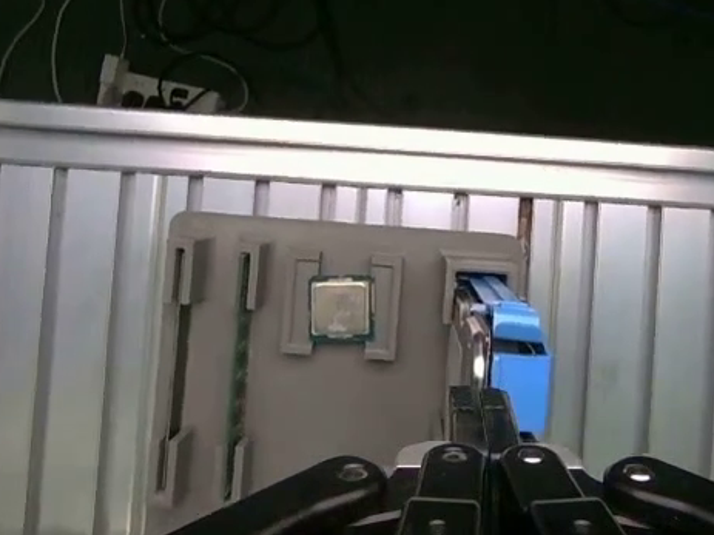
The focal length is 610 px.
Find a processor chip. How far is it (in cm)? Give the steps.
Pixel: (341, 301)
Opposite edges: (341, 276), (341, 341)
Size in the image = 341 − 276 = 65 px
True size ≈ 3.7 cm
Distance from the camera = focal length × true size ÷ size in the image = 610 × 3.7 ÷ 65 = 34.7 cm
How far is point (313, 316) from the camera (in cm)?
34.5
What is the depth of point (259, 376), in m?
0.353
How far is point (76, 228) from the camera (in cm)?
36.0
